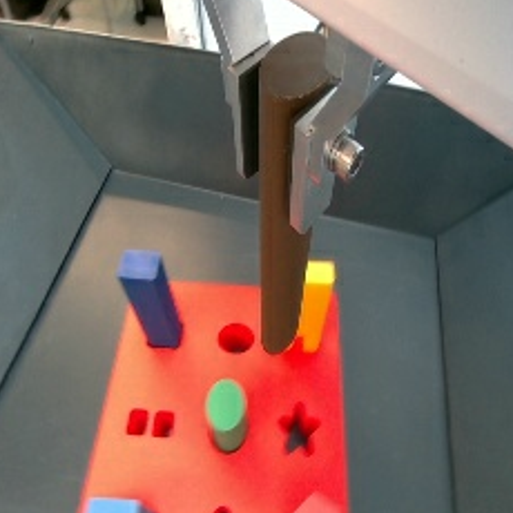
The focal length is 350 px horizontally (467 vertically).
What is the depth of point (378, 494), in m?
0.348
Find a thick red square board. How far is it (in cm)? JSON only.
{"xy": [181, 476], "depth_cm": 30.8}
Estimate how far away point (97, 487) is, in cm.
30.3
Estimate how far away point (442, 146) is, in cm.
42.1
